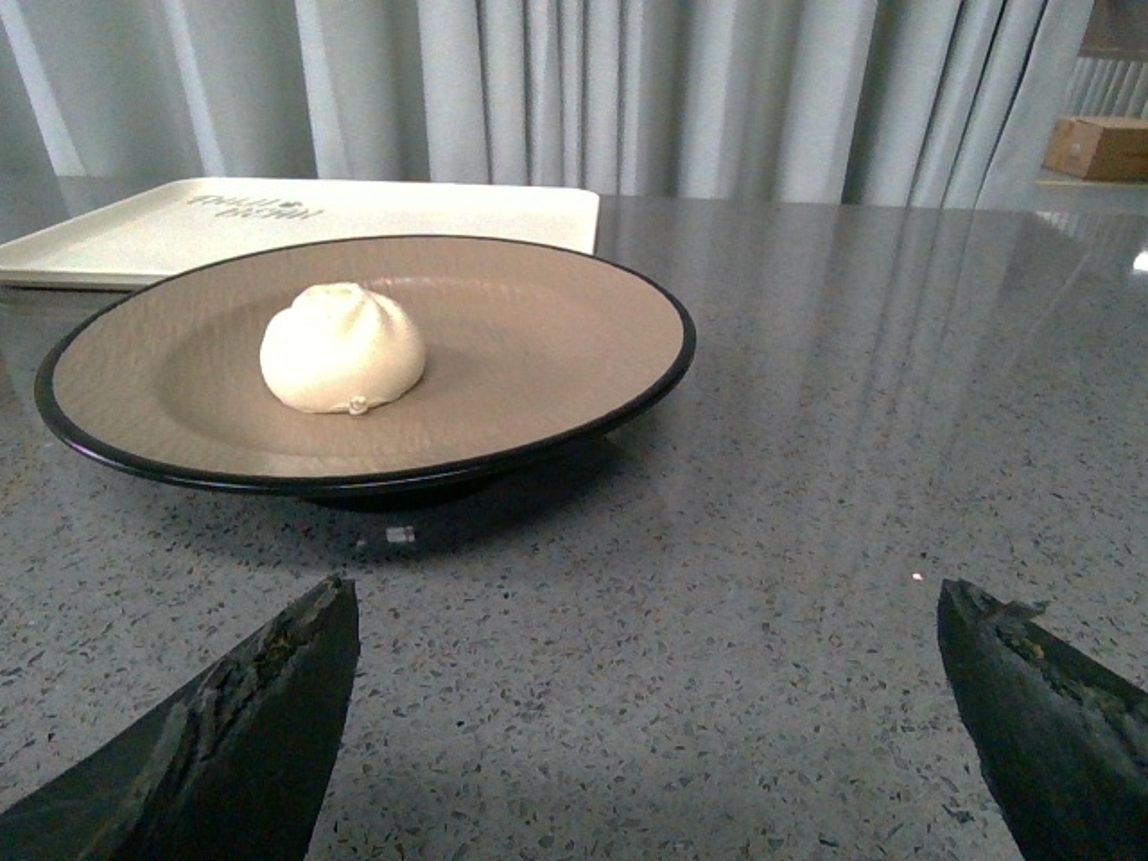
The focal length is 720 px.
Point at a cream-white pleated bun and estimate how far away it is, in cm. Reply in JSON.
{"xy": [341, 348], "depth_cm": 24.0}
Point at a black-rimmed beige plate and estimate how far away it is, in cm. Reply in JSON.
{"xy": [537, 341], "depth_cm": 30.6}
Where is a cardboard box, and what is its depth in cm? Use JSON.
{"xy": [1098, 146], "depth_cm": 71.5}
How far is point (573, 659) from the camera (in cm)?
18.8
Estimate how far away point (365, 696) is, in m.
0.176
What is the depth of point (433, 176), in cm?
71.8
